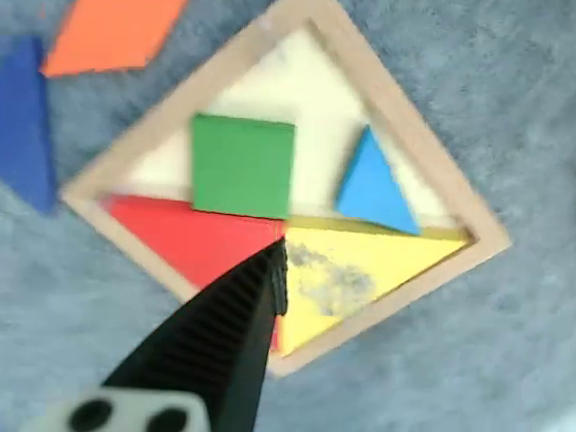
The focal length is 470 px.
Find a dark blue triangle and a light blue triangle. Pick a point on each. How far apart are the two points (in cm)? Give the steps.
Dark blue triangle: at (20, 122), depth ≈ 16.0 cm
Light blue triangle: at (374, 187), depth ≈ 16.7 cm
Gap across the image ≈ 12.4 cm
Depth gap = 16.7 - 16.0 = 0.7 cm
Distance = √(gap across the image² + depth gap²) = √(12.4² + 0.7²) = 12.4 cm
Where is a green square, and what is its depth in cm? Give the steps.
Location: (243, 166)
Edge pixels: (191, 162), (293, 171)
Apparent size = √((293 - 191)² + (171 - 162)²) = 102 px
Real size ≈ 3.6 cm
Distance from the camera = focal length × real size / apparent size = 470 × 3.6 / 102 = 16.6 cm
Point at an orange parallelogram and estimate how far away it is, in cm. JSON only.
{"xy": [129, 0], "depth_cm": 14.2}
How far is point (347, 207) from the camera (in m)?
0.171
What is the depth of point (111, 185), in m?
0.172
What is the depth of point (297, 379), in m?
0.221
